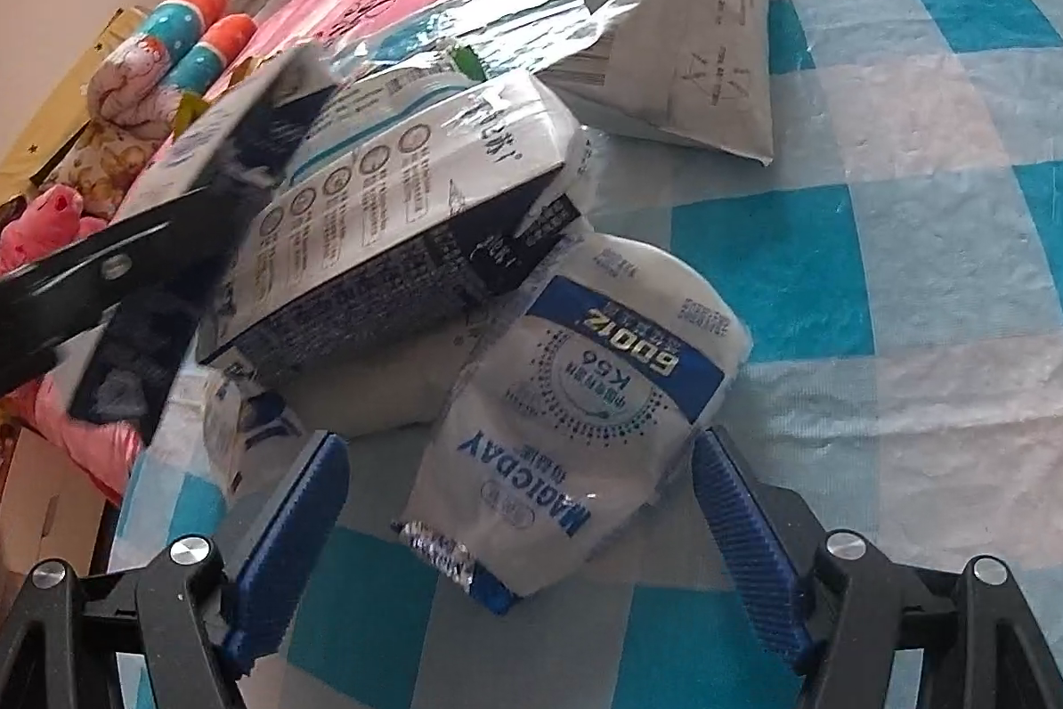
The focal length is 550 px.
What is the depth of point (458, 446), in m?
0.12
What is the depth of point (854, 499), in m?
0.10
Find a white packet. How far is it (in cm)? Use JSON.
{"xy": [618, 354], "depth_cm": 12.2}
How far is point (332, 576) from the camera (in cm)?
15.6
